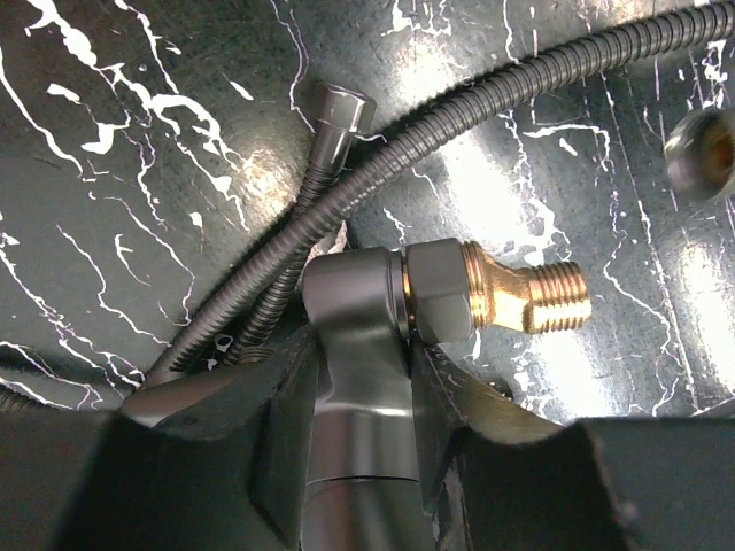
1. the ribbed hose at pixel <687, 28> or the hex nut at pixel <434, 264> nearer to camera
the hex nut
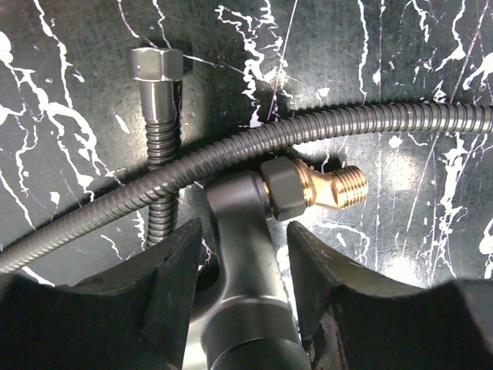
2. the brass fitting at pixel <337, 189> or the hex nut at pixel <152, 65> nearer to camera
the hex nut
